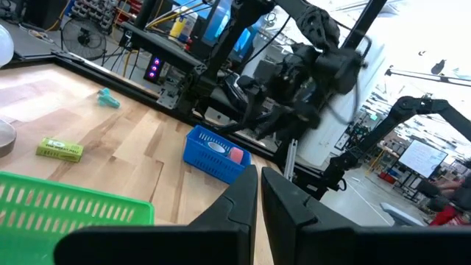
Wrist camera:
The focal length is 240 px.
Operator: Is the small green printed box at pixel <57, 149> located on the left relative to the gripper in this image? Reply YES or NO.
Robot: YES
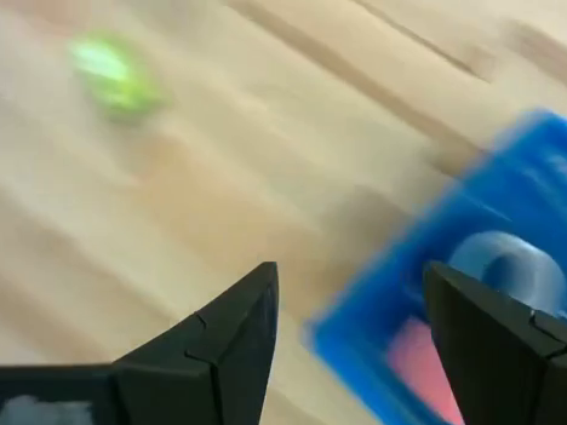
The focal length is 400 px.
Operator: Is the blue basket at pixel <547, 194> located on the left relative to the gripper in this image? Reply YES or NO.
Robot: NO
